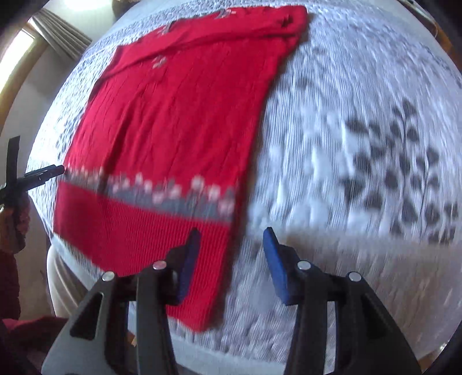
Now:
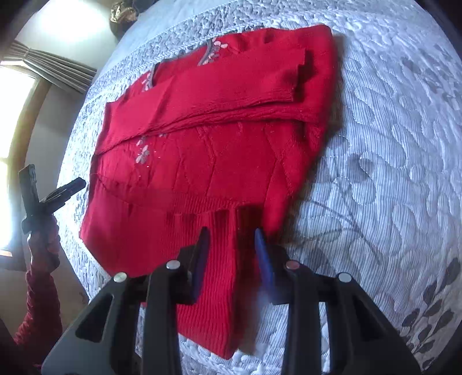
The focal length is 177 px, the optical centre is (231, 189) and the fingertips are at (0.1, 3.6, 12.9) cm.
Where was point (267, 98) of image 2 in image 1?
[266, 27]
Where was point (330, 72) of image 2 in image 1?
[303, 23]
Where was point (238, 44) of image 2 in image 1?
[244, 12]
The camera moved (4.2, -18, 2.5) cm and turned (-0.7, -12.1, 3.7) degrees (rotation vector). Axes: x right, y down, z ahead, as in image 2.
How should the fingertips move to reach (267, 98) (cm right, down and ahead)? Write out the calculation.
In image 1: (266, 27)
Lens distortion: too large to triangulate
Depth by eye ~ 14.4 cm
Right of the camera ~ 3.3 cm
Down from the camera ~ -8.3 cm
From the fingertips = (right, down, depth) - fingertips = (3.3, -8.3, 14.4) - (0.1, 3.6, 12.9) = (3.2, -11.9, 1.5) cm
Between the fingers? no
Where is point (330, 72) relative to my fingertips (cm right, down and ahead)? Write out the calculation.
In image 1: (303, 23)
Lens distortion: too large to triangulate
Depth by eye ~ 12.1 cm
Right of the camera ~ 9.4 cm
Down from the camera ~ -11.1 cm
From the fingertips = (right, down, depth) - fingertips = (9.4, -11.1, 12.1) - (0.1, 3.6, 12.9) = (9.3, -14.7, -0.8) cm
Between the fingers? no
